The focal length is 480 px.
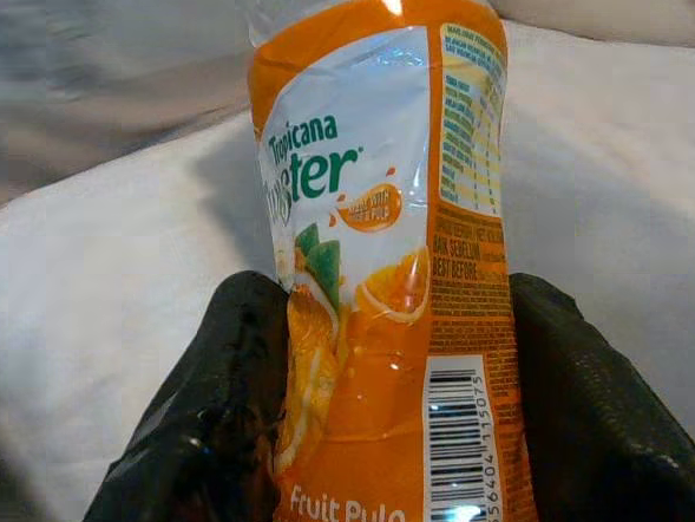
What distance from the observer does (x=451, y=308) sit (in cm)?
7.4

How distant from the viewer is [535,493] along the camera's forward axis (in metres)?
0.077

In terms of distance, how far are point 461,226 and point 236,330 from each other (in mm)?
39

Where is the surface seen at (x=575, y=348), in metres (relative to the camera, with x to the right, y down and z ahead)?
(0.034, 0.013, 0.072)

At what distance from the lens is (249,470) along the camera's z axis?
0.065 metres

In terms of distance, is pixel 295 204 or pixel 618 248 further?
pixel 618 248

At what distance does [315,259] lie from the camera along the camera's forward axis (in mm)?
78

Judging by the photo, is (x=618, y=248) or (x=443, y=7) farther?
(x=618, y=248)

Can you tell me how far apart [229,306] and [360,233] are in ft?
0.083

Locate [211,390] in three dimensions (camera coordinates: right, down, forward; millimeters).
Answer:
(-18, 17, 63)

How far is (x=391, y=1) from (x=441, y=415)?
0.213 ft

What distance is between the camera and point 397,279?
0.072 m

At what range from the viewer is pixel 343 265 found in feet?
0.245

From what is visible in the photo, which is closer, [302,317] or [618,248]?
[302,317]

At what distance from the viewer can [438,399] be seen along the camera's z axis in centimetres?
7.0

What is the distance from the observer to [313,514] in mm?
69

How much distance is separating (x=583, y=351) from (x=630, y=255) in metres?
0.139

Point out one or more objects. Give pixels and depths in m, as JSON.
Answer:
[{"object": "bottle", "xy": [385, 268], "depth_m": 0.072}]
